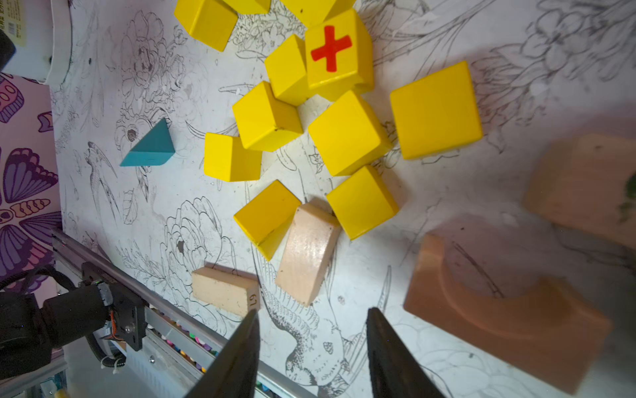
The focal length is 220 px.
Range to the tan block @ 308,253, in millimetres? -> Approximately 147 mm.
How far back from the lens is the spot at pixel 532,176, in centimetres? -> Maybe 10.0 cm.
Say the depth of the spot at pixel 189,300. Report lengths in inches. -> Depth: 9.8 in.
